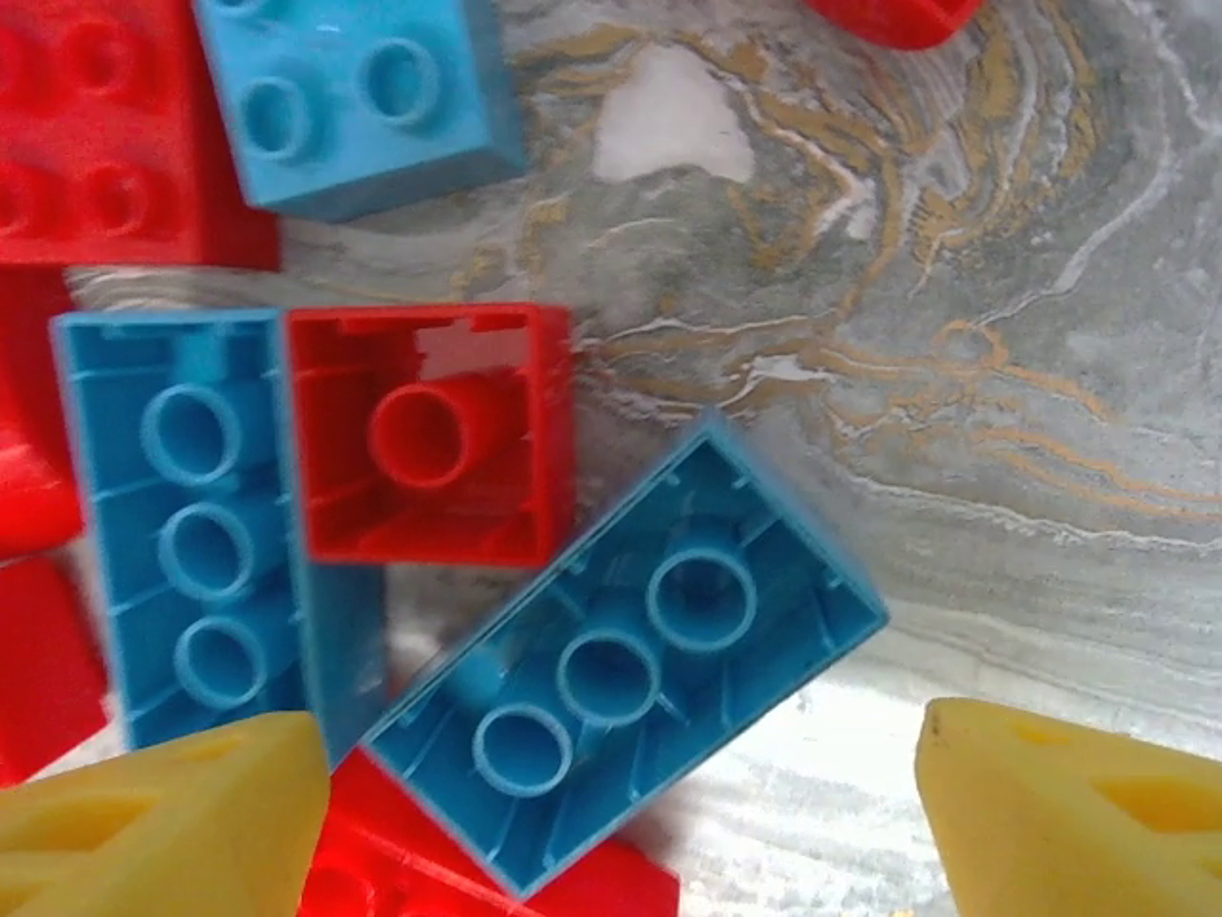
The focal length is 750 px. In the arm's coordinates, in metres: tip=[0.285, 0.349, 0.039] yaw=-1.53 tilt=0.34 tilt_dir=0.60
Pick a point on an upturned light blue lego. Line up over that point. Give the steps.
Upturned light blue lego: pixel (631, 660)
Going straight down, the gripper lands at: (625, 732)
Error right in the picture ~ -0.001 m
Error up in the picture ~ 0.008 m
Picture right, in the arm's axes = (cos(yaw), sin(yaw)) = (cos(-1.53), sin(-1.53)) = (0.041, -0.999)
Picture up, in the arm's axes = (-sin(yaw), cos(yaw)) = (0.999, 0.041)
Move = error right * picture right + error up * picture up = -0.001 * (0.041, -0.999) + 0.008 * (0.999, 0.041) = (0.008, 0.001) m
Goal = tip + move = (0.285, 0.349) + (0.008, 0.001) = (0.293, 0.350) m
Distance to move = sqrt(0.008**2 + 0.001**2) = 0.008 m
Lined up before the move (within 0.02 m)? 0.008 < 0.02, so yes
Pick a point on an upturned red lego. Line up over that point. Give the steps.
Upturned red lego: pixel (430, 436)
Going straight down, the gripper lands at: (625, 732)
Error right in the picture ~ -0.024 m
Error up in the picture ~ 0.038 m
Picture right, in the arm's axes = (cos(yaw), sin(yaw)) = (cos(-1.53), sin(-1.53)) = (0.041, -0.999)
Picture up, in the arm's axes = (-sin(yaw), cos(yaw)) = (0.999, 0.041)
Move = error right * picture right + error up * picture up = -0.024 * (0.041, -0.999) + 0.038 * (0.999, 0.041) = (0.037, 0.026) m
Goal = tip + move = (0.285, 0.349) + (0.037, 0.026) = (0.322, 0.375) m
Distance to move = sqrt(0.037**2 + 0.026**2) = 0.045 m
Lined up before the move (within 0.02 m)? 0.045 >= 0.02, so no
